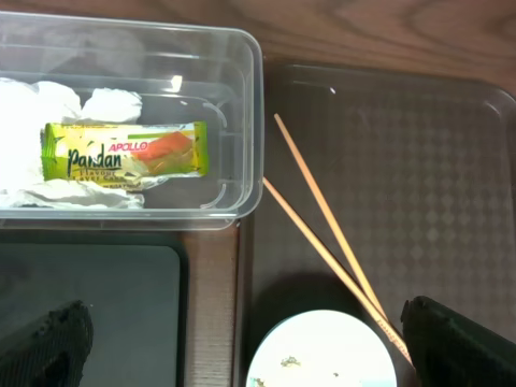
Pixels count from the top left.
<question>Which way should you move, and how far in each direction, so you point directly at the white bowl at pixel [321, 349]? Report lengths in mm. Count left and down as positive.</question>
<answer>[-68, 184]</answer>
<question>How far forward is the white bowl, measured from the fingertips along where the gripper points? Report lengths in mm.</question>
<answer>142</answer>
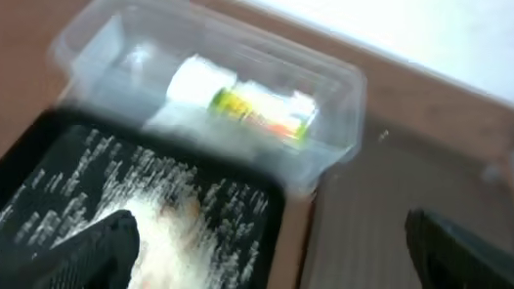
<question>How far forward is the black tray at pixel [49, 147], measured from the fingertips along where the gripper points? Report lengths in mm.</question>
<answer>218</answer>
